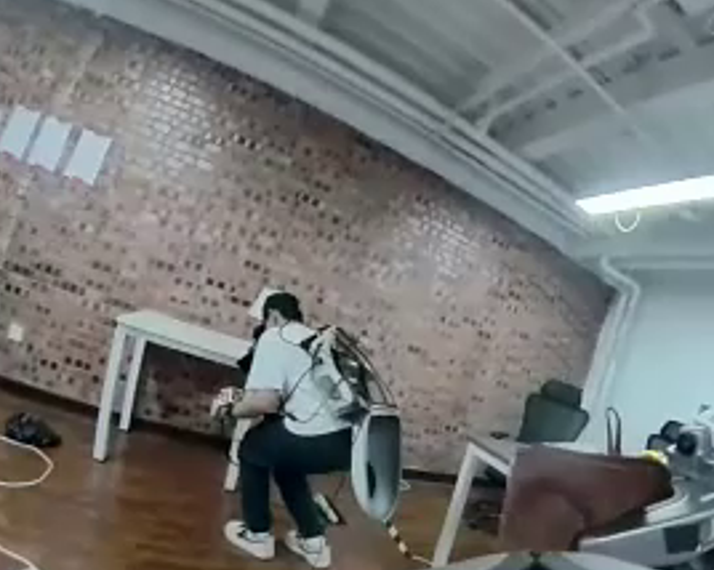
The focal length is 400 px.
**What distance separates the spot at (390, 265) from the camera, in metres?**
2.64

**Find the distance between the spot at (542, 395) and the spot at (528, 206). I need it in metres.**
1.42

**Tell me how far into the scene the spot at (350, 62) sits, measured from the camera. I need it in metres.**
2.23

